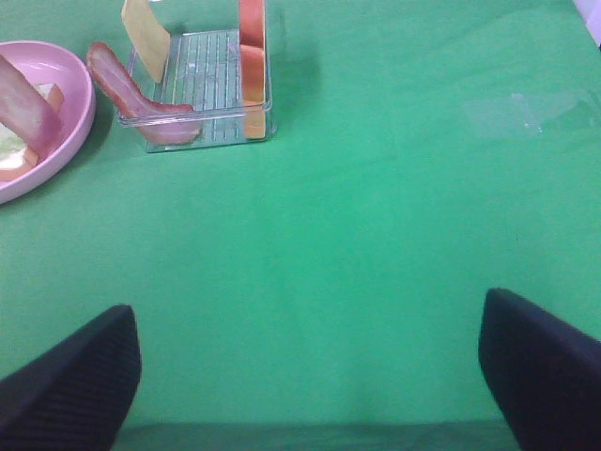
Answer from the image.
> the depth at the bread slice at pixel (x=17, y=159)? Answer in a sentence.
As far as I can tell, the bread slice at pixel (x=17, y=159) is 40.8 cm from the camera.
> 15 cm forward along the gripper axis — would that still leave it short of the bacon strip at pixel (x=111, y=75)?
yes
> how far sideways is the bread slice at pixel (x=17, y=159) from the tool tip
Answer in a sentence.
To be in line with the bread slice at pixel (x=17, y=159), the fingertips should slide 23.7 cm to the left.
